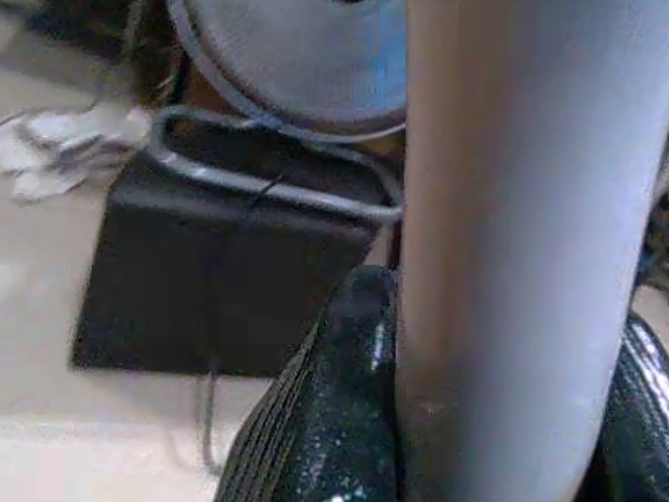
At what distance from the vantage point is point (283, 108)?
0.892m

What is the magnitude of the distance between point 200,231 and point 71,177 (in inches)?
20.98

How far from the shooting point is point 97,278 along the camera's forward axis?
2.823ft

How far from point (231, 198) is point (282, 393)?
2.721 ft

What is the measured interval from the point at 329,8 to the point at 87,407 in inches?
23.78

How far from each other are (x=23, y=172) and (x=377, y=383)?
131.6 cm

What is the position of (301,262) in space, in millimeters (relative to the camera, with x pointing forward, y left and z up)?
(932, 43, -16)

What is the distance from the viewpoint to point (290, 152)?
3.382 feet

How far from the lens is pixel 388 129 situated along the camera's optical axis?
94.1cm

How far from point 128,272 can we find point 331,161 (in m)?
0.361

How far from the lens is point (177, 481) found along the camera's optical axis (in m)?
0.863

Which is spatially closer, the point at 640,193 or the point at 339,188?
the point at 640,193

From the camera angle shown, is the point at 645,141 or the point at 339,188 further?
the point at 339,188

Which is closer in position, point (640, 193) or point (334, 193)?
point (640, 193)

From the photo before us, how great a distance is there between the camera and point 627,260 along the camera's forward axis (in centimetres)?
5.5

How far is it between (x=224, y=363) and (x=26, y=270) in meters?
0.337

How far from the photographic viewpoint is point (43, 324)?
3.242 ft

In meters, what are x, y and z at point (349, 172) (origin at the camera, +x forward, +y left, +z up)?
(1.052, -0.024, 0.123)

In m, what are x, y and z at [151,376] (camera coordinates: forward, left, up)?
(0.979, 0.256, -0.177)

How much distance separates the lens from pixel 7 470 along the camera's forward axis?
0.817 m

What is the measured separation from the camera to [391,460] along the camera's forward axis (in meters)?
0.061
